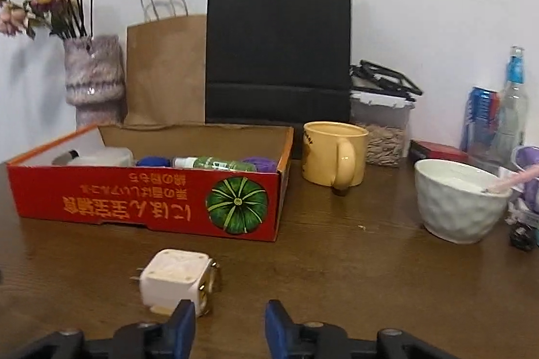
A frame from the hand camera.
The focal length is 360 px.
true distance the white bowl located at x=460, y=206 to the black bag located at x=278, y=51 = 39.3 centimeters
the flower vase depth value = 67.0 centimeters
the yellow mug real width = 8.8 centimeters
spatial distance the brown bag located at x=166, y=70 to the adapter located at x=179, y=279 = 55.3 centimeters
